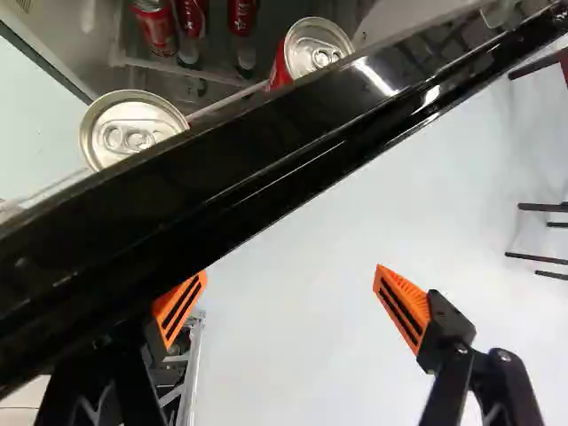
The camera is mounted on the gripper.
the spot at pixel (x=517, y=390) range from camera (centimetres) = 8.1
the spot at pixel (x=448, y=327) range from camera (centimetres) = 11.3
the spot at pixel (x=423, y=205) range from camera (centimetres) = 113.4
the spot at pixel (x=140, y=39) range from camera (centimetres) = 38.4
the spot at pixel (x=258, y=335) range from camera (centimetres) = 88.5
